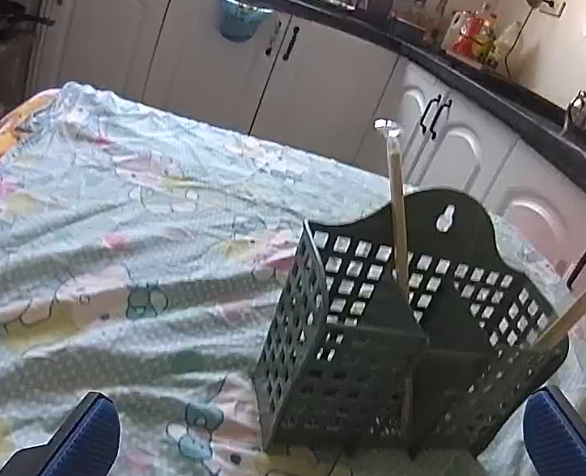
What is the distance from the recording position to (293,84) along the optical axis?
5.580 feet

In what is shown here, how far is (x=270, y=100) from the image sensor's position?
1.722m

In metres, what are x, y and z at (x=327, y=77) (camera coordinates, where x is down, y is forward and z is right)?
(-0.568, 1.699, 0.118)

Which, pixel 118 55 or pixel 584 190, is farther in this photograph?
pixel 118 55

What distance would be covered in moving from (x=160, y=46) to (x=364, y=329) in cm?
157.5

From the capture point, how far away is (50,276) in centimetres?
33.5

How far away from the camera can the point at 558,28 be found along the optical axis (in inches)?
65.35

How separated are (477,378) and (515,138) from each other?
2.831 ft

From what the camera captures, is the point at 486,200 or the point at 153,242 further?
the point at 486,200

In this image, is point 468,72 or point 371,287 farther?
point 468,72

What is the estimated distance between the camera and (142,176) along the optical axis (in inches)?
20.30

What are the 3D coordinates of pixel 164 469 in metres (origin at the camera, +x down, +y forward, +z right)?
(0.125, 0.245, -0.071)

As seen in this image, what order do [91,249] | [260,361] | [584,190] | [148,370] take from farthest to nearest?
[584,190]
[91,249]
[260,361]
[148,370]

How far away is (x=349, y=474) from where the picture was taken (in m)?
0.279

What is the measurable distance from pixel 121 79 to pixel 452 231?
1.577m

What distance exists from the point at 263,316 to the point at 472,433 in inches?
7.19

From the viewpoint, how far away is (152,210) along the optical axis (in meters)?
0.466

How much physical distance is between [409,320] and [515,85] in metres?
1.250

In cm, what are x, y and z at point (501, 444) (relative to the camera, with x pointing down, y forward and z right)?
(16.2, 34.7, 16.5)

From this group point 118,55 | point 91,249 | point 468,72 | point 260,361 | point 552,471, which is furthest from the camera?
point 118,55

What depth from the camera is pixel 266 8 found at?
1543 mm

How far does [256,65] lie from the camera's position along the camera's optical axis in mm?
1647

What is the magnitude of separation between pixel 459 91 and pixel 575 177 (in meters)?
0.562
